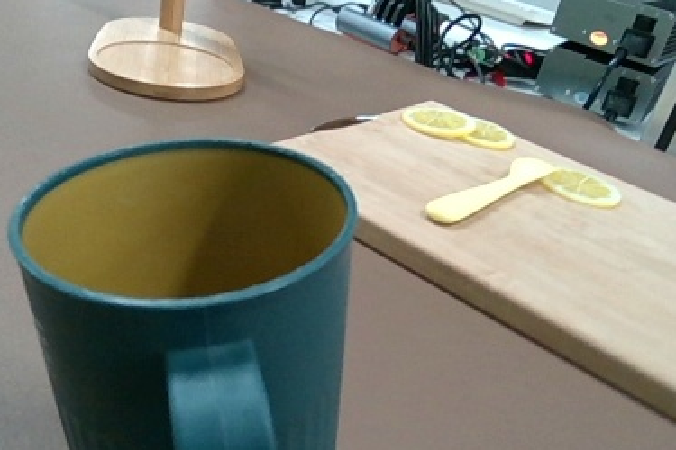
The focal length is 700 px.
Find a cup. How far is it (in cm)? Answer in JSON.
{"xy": [186, 263], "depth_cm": 19.9}
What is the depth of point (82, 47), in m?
0.65
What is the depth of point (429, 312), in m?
0.37
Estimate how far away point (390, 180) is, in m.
0.46
